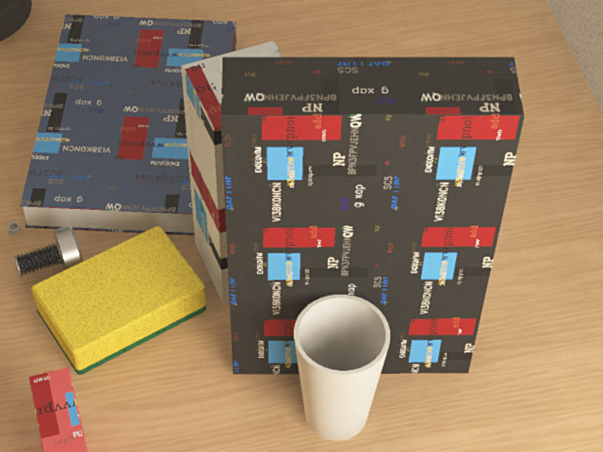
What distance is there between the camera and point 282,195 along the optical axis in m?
0.819

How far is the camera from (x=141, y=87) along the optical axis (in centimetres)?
113.6

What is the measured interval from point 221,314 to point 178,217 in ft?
0.305

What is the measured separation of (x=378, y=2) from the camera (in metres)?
1.254

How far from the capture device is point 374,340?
0.911 metres

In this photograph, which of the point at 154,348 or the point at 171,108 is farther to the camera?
the point at 171,108

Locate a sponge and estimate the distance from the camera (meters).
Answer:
(119, 299), 0.987 meters

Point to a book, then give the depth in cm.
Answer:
[119, 125], 110.7 cm

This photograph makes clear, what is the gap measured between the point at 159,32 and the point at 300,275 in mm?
385

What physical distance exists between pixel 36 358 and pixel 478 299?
1.123 feet

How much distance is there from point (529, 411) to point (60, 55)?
0.524 metres

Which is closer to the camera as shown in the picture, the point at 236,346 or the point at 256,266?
the point at 256,266

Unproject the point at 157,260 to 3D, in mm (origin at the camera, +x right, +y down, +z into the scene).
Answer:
(-113, 27, 1012)

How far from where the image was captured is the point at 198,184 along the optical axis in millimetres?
975

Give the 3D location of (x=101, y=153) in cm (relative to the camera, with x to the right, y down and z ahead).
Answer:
(-16.9, -6.2, 108.7)

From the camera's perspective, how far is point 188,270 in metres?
1.006

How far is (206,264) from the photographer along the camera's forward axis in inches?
40.99

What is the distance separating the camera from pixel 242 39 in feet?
3.997

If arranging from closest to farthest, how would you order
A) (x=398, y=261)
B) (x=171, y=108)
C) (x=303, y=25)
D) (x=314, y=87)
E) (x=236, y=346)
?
(x=314, y=87) < (x=398, y=261) < (x=236, y=346) < (x=171, y=108) < (x=303, y=25)
